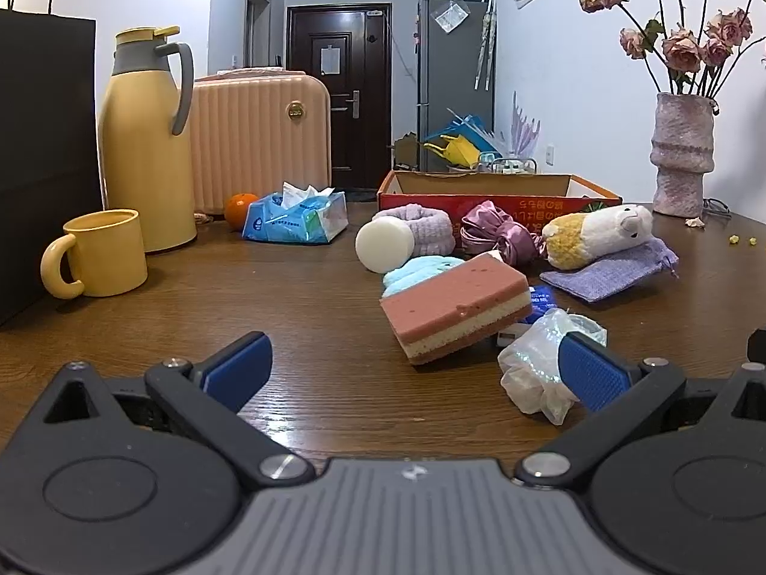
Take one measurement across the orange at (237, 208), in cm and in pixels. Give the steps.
Actual span ≈ 5.7 cm
Edges: (229, 226), (246, 193)
Span in the image = √((246 - 229)² + (226 - 193)²) = 37 px
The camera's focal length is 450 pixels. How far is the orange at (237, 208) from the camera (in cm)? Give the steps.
Distance = focal length × actual span / span in the image = 450 × 5.7 / 37 = 69.3 cm
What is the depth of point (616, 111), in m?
1.44
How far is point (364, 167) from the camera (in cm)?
504.9
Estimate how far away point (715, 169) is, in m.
0.91
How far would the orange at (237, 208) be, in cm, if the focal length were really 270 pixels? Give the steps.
Distance = focal length × actual span / span in the image = 270 × 5.7 / 37 = 41.6 cm
